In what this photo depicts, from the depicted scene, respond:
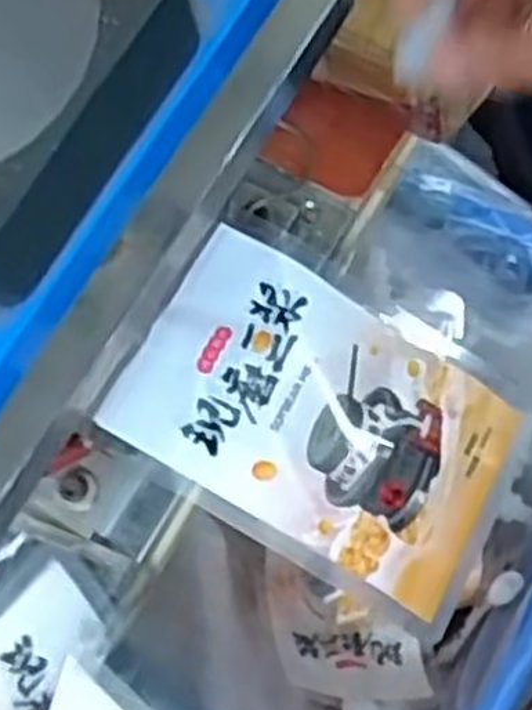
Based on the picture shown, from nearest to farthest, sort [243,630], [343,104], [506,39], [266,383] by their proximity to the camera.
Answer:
[506,39], [266,383], [343,104], [243,630]

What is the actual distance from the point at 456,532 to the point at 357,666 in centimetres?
23.3

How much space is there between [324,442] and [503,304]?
0.887 ft

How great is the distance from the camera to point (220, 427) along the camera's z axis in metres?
0.38

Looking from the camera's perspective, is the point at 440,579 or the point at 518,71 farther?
the point at 440,579

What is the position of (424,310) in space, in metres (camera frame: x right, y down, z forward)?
(0.100, -0.028, 0.627)

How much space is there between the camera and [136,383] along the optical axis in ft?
1.27

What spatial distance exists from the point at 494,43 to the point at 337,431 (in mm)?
154

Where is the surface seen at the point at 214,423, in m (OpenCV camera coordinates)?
(-0.019, 0.026, 0.383)

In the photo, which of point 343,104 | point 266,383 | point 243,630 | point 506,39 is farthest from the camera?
point 243,630

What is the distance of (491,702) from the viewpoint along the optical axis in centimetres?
53.2

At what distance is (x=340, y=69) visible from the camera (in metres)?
0.43

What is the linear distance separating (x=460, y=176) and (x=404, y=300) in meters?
0.09

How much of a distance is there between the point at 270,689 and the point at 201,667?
0.138ft

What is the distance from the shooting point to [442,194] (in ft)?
1.96

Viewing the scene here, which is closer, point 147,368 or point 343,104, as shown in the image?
point 147,368

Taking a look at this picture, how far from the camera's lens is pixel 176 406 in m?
0.39

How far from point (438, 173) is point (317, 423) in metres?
0.28

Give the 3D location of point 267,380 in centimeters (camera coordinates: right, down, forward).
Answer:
(0.1, 1.0, 38.4)

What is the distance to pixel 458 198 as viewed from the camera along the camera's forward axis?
597 millimetres

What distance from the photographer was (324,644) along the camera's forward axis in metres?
0.60

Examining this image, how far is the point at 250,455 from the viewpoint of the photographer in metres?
0.38
